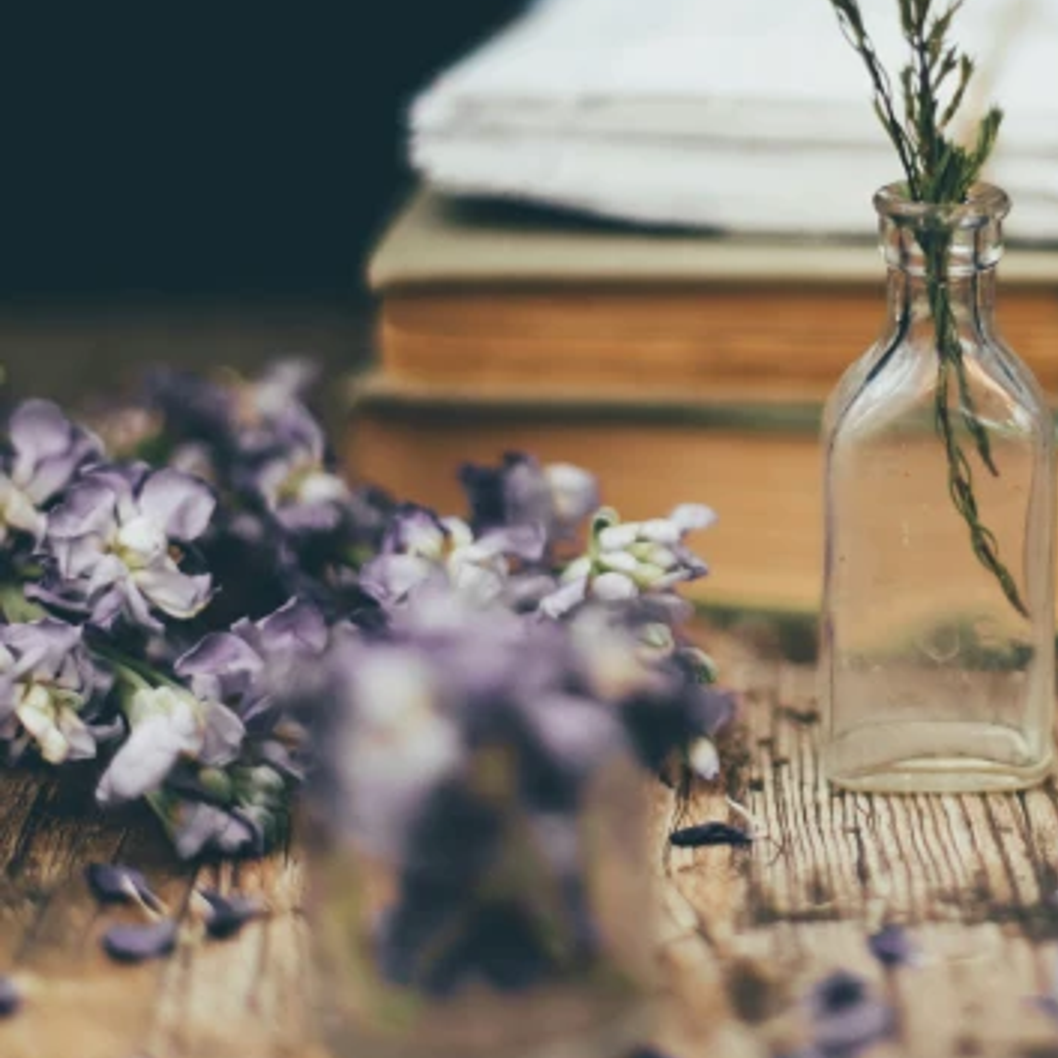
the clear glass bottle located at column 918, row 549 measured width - 3.8 centimetres
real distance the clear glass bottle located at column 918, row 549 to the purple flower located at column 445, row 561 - 8.2 centimetres
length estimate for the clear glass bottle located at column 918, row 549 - 10.0 centimetres
